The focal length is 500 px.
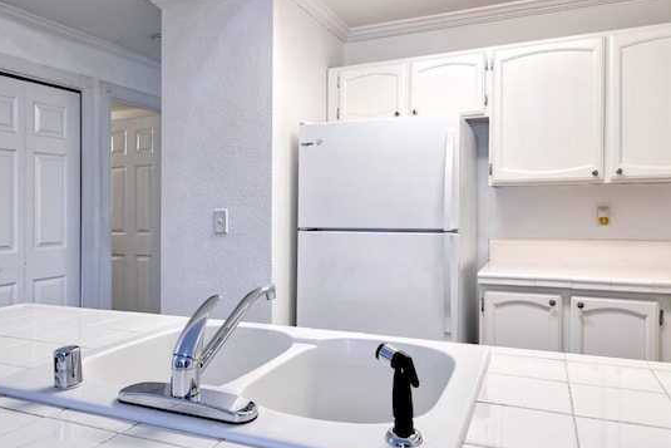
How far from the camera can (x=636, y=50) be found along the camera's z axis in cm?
226

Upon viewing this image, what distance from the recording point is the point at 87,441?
2.20 ft

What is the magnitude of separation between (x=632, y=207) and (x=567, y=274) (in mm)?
672

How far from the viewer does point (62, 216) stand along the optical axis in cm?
328

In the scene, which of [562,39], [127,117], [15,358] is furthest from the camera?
[127,117]

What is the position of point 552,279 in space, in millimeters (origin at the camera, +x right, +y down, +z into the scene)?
(946, 241, 2143)

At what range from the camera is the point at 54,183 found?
10.6 feet

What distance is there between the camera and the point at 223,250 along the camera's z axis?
255 cm

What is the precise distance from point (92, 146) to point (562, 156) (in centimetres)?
292

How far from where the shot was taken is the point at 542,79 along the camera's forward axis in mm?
2417

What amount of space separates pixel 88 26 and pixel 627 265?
3.46m

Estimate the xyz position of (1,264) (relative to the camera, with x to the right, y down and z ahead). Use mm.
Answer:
(-1941, 234, 2945)

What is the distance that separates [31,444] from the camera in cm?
66

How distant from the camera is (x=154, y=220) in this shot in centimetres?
411

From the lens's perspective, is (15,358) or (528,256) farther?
(528,256)

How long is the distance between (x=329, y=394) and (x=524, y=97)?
1.90 meters

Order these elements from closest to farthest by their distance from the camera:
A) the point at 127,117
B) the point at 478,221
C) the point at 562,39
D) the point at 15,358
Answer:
the point at 15,358, the point at 562,39, the point at 478,221, the point at 127,117

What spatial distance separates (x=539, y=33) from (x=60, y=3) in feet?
8.85

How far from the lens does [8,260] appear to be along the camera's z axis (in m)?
2.98

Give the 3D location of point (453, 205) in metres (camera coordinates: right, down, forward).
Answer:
(0.53, -0.08, 2.22)

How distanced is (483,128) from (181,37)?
1.73m

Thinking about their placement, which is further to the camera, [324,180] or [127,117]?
[127,117]

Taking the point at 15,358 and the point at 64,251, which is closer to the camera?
the point at 15,358
